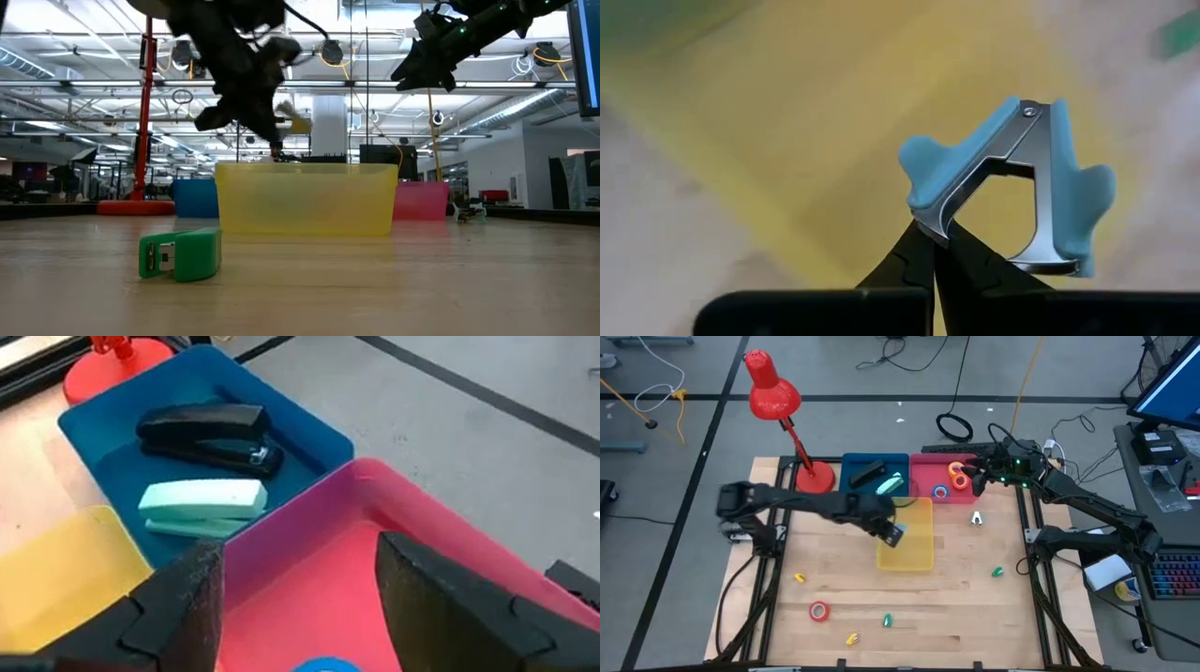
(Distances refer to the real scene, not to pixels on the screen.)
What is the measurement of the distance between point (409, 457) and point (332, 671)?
4.535 feet

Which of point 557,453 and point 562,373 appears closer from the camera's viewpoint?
point 557,453

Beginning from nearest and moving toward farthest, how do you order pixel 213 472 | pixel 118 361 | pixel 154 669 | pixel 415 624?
pixel 154 669 → pixel 415 624 → pixel 213 472 → pixel 118 361

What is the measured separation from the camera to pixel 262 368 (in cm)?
207.6

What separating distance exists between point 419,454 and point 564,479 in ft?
1.346

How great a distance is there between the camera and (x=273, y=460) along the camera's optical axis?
0.474m

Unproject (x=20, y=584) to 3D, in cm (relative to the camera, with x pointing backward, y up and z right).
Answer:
(-37.5, -6.4, -22.0)

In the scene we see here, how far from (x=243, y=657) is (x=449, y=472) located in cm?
133.5

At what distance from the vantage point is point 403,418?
177.1 cm

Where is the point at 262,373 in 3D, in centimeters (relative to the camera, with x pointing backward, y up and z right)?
(-205.8, 55.2, -16.2)

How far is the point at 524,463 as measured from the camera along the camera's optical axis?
157.8 cm

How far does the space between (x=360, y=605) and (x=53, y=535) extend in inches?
9.51

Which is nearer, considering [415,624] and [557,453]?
[415,624]

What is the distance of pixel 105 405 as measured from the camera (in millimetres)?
495

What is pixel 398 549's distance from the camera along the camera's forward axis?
3.82 inches

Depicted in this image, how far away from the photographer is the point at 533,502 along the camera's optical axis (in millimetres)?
1477

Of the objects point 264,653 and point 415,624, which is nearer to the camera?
point 415,624

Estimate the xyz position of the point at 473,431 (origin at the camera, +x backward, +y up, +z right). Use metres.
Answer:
(-1.693, 0.244, 0.569)

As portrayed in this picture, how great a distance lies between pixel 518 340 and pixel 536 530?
97.7 cm

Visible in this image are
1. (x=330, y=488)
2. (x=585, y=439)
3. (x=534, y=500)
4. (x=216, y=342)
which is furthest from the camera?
(x=216, y=342)

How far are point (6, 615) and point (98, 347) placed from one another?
1.078 ft

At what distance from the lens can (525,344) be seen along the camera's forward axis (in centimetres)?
199.9

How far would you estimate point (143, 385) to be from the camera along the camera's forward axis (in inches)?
20.06
